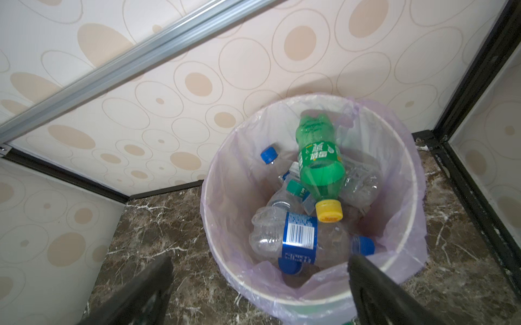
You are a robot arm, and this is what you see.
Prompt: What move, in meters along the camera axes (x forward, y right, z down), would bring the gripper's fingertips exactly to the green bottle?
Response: [0.144, 0.083, -0.038]

